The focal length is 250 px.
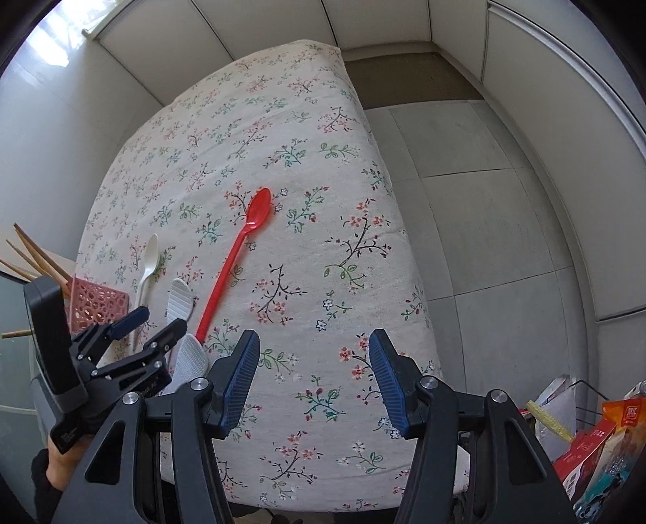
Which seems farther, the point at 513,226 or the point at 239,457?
the point at 513,226

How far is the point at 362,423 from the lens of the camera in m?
0.17

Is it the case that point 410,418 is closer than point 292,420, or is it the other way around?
point 410,418

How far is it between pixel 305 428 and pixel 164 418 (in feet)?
0.51

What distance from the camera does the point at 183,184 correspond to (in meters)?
0.32

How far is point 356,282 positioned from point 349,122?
0.640 feet

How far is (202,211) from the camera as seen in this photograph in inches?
11.12

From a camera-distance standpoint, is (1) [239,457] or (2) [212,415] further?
(1) [239,457]

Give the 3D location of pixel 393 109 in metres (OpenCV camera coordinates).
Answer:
(0.246, -0.517, 0.636)

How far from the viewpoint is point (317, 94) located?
0.28 metres

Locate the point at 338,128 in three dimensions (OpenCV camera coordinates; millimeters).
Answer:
(27, -166, 252)

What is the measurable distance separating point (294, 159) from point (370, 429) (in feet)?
0.91

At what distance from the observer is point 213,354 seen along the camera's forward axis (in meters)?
0.23

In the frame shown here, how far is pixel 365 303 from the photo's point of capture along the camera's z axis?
19.8 centimetres

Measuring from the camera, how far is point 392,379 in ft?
0.27

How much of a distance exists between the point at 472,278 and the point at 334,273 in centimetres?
40.7

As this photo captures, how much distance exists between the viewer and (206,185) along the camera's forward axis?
11.46 inches
